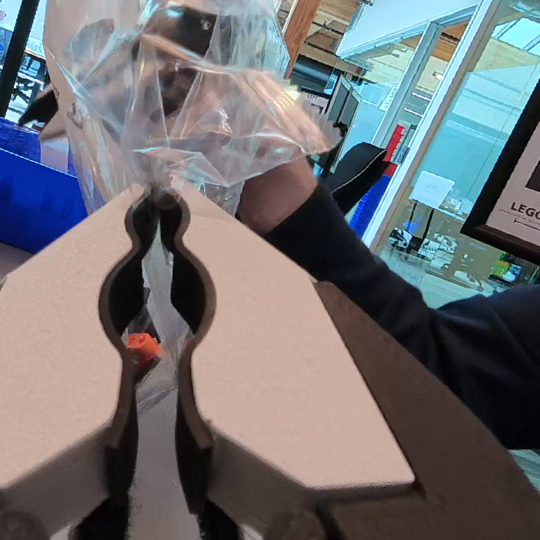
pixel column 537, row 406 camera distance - 46 cm
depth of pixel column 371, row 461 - 7 cm
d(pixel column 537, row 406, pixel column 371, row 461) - 44 cm
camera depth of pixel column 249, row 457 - 7 cm
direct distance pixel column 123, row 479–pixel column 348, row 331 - 4 cm
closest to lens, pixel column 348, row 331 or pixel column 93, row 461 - Pixel column 93, row 461
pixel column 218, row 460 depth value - 7 cm
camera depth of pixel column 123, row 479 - 8 cm
